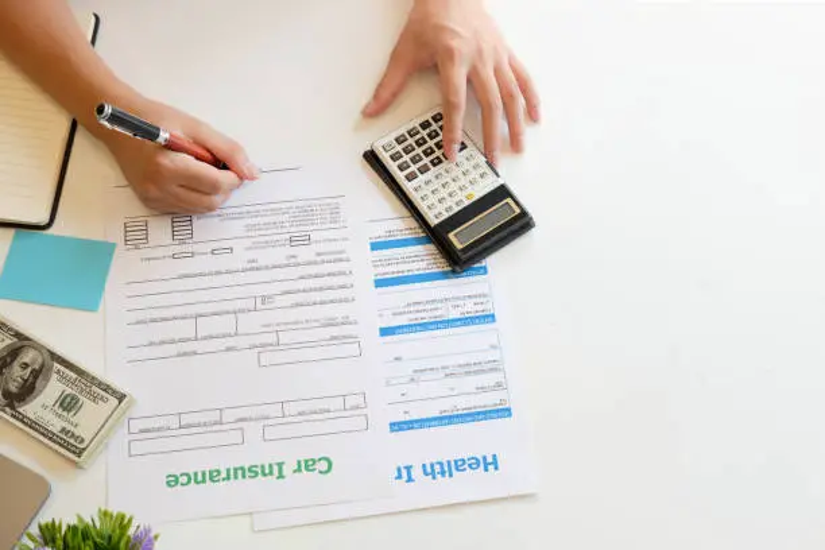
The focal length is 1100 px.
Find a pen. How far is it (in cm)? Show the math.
Position in the image: (154, 134)
Edge pixels: (95, 109), (228, 166)
Size in pixels = sqrt((228 - 95)^2 + (166 - 109)^2) = 145 px
True size ≈ 10.4 cm
Depth = focal length * true size / size in pixels = 1100 * 10.4 / 145 = 78.9 cm
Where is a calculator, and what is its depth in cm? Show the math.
Position in the image: (449, 190)
Edge pixels: (388, 134), (506, 244)
Size in pixels = sqrt((506 - 388)^2 + (244 - 134)^2) = 161 px
True size ≈ 12.3 cm
Depth = focal length * true size / size in pixels = 1100 * 12.3 / 161 = 84.0 cm
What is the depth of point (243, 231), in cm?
83.4
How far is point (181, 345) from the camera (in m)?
0.803
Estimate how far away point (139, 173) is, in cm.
82.6
